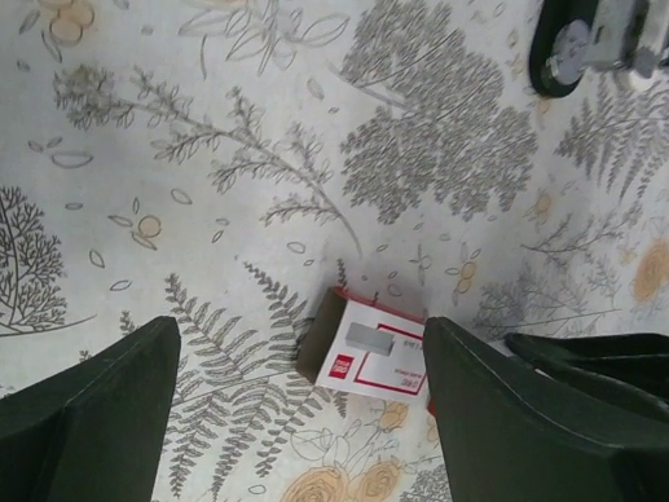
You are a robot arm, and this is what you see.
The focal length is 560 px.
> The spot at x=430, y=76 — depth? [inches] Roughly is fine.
The depth is 9 in.
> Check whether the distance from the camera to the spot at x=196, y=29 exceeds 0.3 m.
no
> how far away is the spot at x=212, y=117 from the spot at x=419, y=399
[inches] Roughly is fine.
Around 6 in.
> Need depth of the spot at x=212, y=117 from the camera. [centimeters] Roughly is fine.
I'd say 18 cm.
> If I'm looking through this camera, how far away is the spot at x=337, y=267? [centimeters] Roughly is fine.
The spot at x=337, y=267 sits about 23 cm away.
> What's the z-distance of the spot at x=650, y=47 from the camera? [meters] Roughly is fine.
0.30 m from the camera.
